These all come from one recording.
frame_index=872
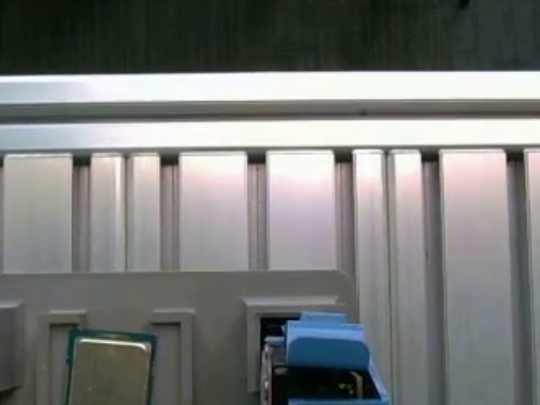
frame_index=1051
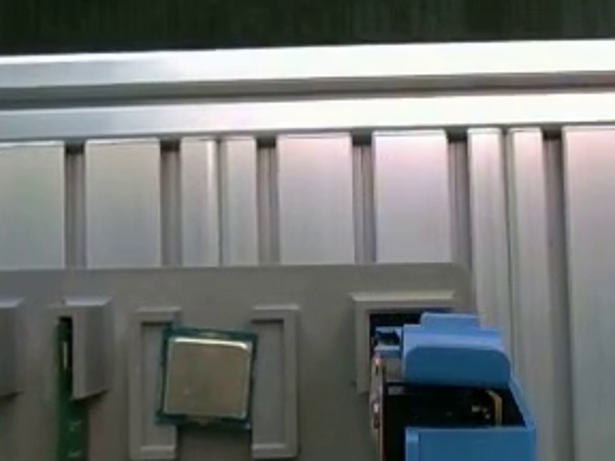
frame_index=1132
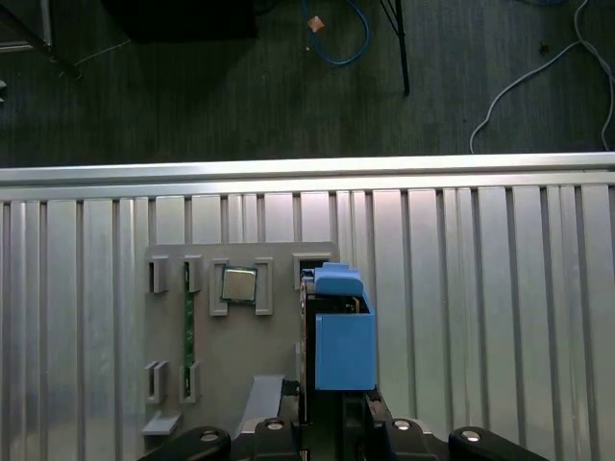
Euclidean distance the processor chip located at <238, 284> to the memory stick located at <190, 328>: 0.066 m.
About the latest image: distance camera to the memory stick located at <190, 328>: 0.387 m.
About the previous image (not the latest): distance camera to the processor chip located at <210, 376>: 0.328 m.
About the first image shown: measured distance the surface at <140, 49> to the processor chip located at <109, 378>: 0.979 m.
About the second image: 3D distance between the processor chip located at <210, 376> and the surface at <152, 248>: 0.060 m.
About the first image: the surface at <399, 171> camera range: 0.297 m.
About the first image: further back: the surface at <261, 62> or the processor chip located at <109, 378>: The surface at <261, 62>.
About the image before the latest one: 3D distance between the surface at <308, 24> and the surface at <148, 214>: 0.895 m.
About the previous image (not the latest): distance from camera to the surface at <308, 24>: 1.201 m.
